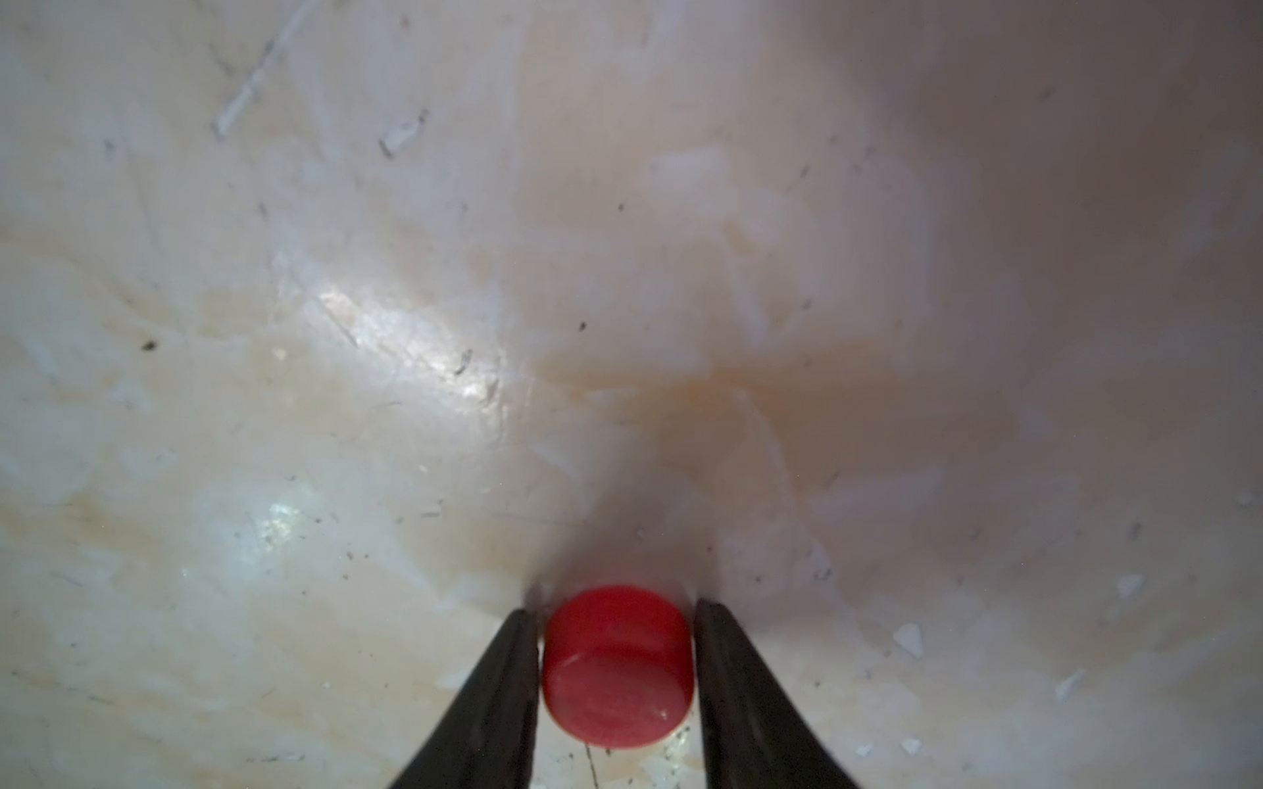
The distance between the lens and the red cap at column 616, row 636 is 8 centimeters.
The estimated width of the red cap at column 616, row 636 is 3 centimeters.
